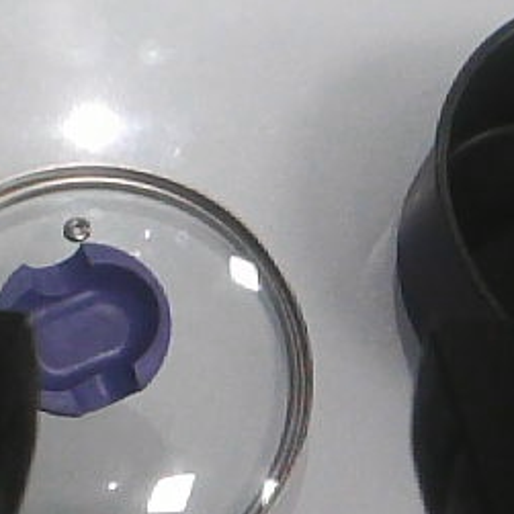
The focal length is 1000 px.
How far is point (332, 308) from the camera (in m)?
0.413
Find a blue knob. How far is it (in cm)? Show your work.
Pixel: (95, 306)
Edges: (61, 260), (124, 397)
Apparent size = √((124 − 61)² + (397 − 260)²) = 151 px
True size ≈ 5.3 cm
Distance = focal length × true size / apparent size = 1000 × 5.3 / 151 = 35.1 cm
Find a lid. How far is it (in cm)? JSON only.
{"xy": [164, 314], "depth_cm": 34.5}
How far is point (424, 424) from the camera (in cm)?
10.4
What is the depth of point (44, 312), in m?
0.346
